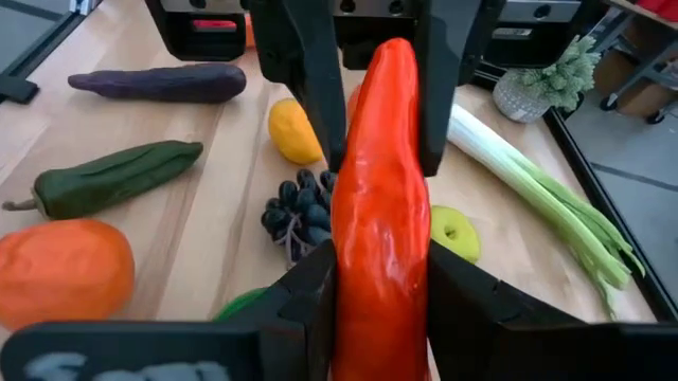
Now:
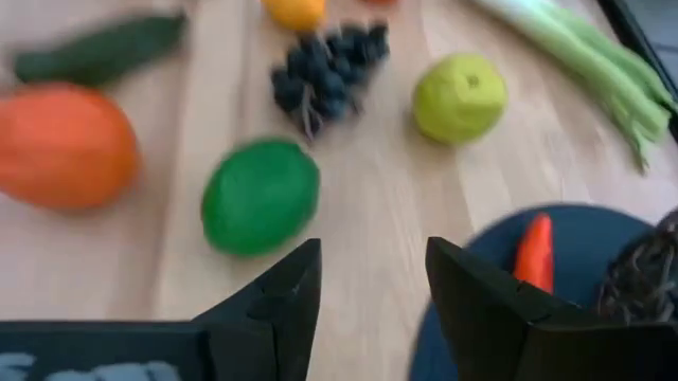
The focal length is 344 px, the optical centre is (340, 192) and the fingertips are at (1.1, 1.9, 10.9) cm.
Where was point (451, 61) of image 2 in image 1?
[432, 214]
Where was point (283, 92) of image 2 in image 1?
[272, 221]
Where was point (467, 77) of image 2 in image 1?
[445, 229]
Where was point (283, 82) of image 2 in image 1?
[274, 213]
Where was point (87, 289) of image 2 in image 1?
out of view
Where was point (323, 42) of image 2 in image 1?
[316, 180]
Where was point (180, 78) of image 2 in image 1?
[185, 200]
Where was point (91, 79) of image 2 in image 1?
[103, 201]
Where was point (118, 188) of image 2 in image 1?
[106, 312]
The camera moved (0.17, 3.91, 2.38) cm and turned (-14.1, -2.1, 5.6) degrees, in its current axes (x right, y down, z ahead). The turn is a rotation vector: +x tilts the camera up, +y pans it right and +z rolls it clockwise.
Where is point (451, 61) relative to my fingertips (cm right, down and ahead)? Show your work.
Same point in image 1: (432, 214)
Lens distortion: small
Without the rotation = (432, 214) rotated by (14.1, 2.1, -5.6) degrees = (445, 118)
Disparity in y = 118 - 61 = 57 px
Pixels from centre = 118 - 192 = -74 px
Depth = (focal length * move down - pixels from centre * move ahead) / disparity = (344 * 3.91 - (-74) * 2.38) / 57 = (1345.04 - (-176.12)) / 57 = 1521.16 / 57 = 26.7 cm
Right of the camera ~ 8.8 cm
Down from the camera ~ -10.3 cm
From the fingertips = (right, down, depth) - fingertips = (8.8, -10.3, 26.7) - (1.1, 1.9, 10.9) = (7.7, -12.2, 15.8) cm
Is that point where the fingertips would close? no
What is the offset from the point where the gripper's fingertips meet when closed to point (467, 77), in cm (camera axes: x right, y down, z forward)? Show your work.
Same point in image 1: (445, 229)
Lens distortion: small
Without the rotation = (445, 229) rotated by (14.1, 2.1, -5.6) degrees = (459, 133)
Disparity in y = 133 - 77 = 56 px
Pixels from centre = 133 - 192 = -59 px
Depth = (focal length * move down - pixels from centre * move ahead) / disparity = (344 * 3.91 - (-59) * 2.38) / 56 = (1345.04 - (-140.42)) / 56 = 1485.46 / 56 = 26.5 cm
Right of the camera = (x - centre x) * depth / focal length = (467 - 340) * 26.5 / 344 = 9.8 cm
Down from the camera = (y - centre y) * depth / focal length = (77 - 192) * 26.5 / 344 = -8.9 cm
From the fingertips = (right, down, depth) - fingertips = (9.8, -8.9, 26.5) - (1.1, 1.9, 10.9) = (8.7, -10.8, 15.6) cm
Is that point where the fingertips would close? no
